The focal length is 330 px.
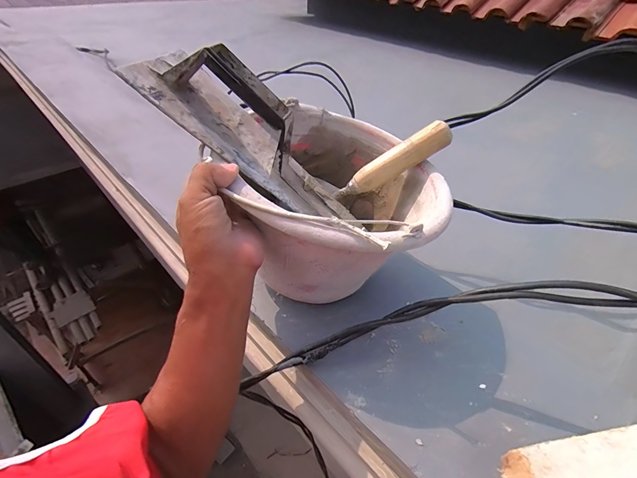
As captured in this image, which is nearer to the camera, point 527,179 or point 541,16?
point 527,179

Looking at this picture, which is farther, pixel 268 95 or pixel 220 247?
pixel 268 95

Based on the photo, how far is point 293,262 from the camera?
1.112 feet

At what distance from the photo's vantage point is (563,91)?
1.068 metres

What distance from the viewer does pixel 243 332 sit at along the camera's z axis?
305 mm

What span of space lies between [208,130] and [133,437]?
26.1 centimetres

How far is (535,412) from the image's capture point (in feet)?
1.066

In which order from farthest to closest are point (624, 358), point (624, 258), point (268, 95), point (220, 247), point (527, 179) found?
point (527, 179)
point (624, 258)
point (624, 358)
point (268, 95)
point (220, 247)

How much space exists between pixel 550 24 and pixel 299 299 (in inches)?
68.90

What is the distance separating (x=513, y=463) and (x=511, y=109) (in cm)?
121.5

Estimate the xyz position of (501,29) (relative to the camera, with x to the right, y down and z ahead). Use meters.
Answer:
(0.857, -0.981, 1.562)

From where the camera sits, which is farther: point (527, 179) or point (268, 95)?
point (527, 179)

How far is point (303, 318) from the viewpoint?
15.78 inches

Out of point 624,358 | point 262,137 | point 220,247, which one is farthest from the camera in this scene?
point 624,358

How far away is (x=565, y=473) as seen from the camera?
8.36 inches

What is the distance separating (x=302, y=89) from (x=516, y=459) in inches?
35.20

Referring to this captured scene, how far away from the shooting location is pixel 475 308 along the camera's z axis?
0.426 meters

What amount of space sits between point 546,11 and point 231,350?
1920 millimetres

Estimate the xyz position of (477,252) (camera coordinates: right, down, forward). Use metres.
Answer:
(0.330, 0.029, 0.694)

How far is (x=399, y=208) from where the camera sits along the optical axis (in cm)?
42.6

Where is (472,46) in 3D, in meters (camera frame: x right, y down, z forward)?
(0.763, -0.950, 1.651)

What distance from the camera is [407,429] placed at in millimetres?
310

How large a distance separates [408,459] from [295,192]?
0.268 metres
